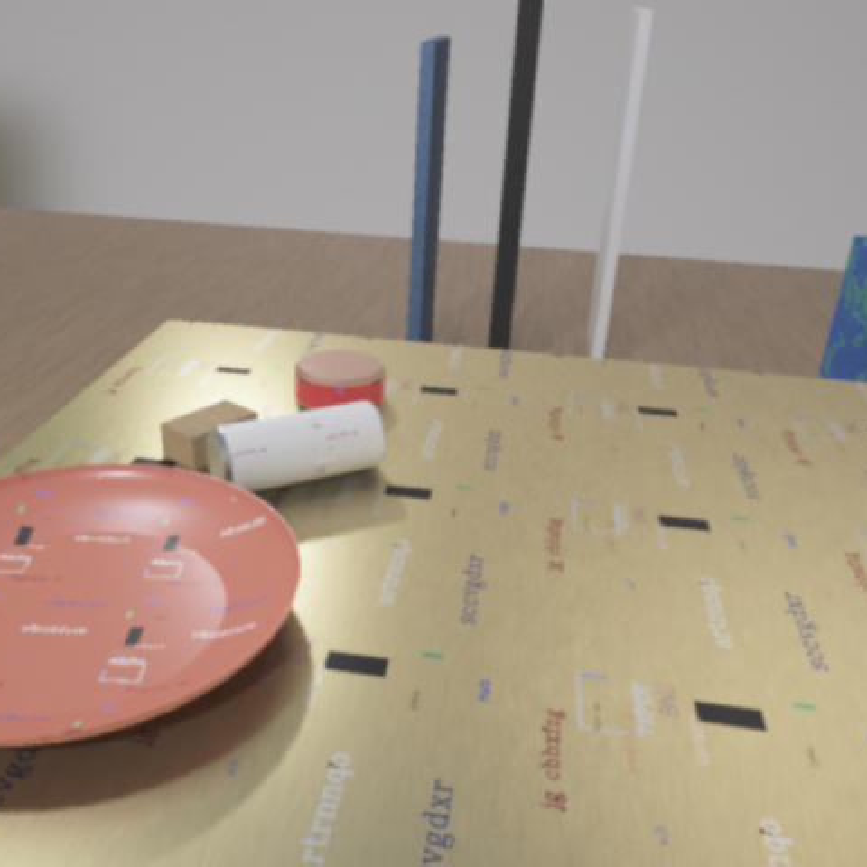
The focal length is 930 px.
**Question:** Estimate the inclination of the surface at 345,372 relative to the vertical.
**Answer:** 88 degrees

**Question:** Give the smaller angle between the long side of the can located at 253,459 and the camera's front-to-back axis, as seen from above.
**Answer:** 59 degrees

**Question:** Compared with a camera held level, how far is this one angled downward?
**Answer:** 25 degrees

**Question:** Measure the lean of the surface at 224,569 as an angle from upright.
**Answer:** 72 degrees

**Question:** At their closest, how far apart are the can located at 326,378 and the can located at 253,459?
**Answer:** 66 millimeters

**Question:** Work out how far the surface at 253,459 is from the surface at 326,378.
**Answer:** 171 millimeters

